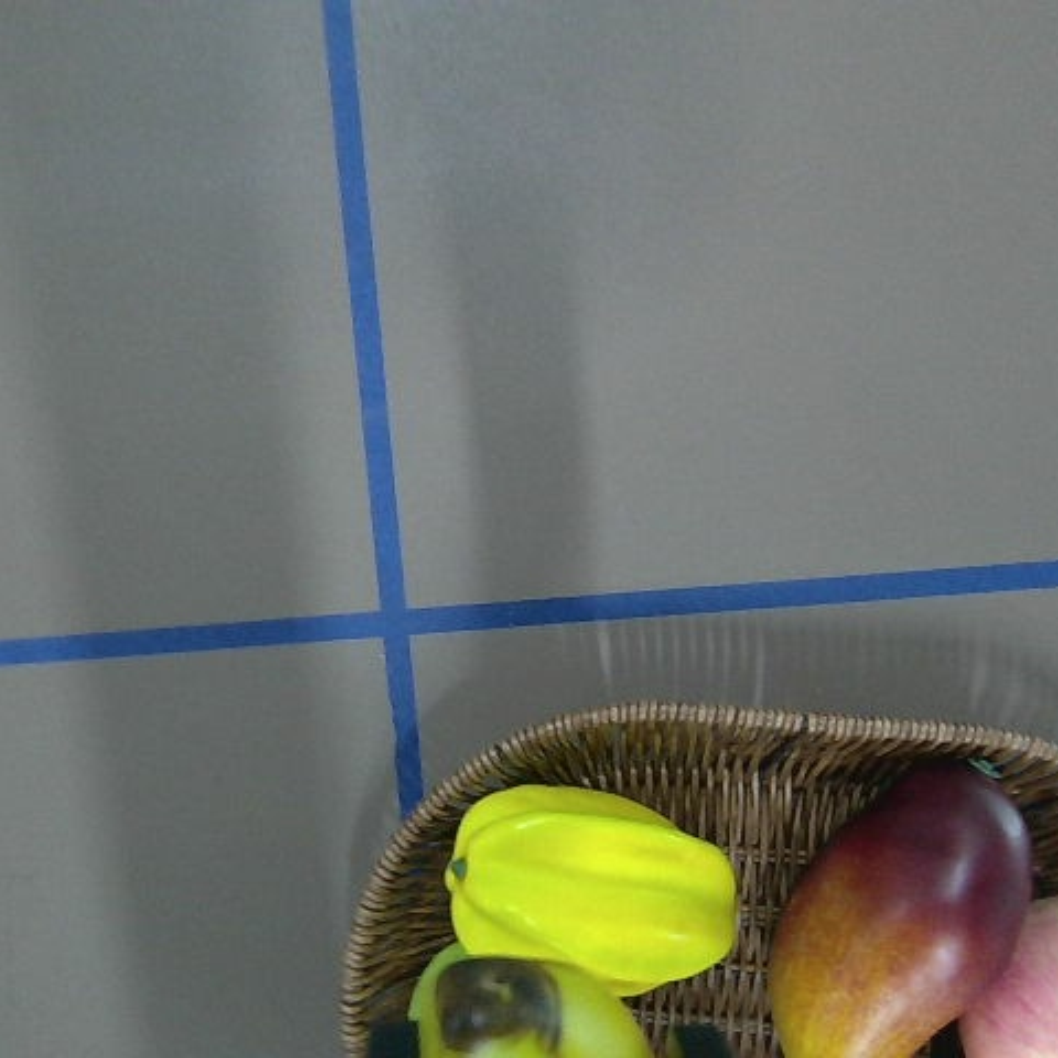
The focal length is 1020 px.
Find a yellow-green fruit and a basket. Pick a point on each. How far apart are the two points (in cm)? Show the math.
Yellow-green fruit: at (479, 1008), depth ≈ 15.2 cm
Basket: at (757, 781), depth ≈ 37.4 cm
Gap across the image ≈ 10.9 cm
Depth gap = 37.4 - 15.2 = 22.2 cm
Straight-line distance = √(gap across the image² + depth gap²) = √(10.9² + 22.2²) = 24.7 cm
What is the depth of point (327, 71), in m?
0.357
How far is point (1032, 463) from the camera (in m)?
0.367
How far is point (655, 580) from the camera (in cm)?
37.8
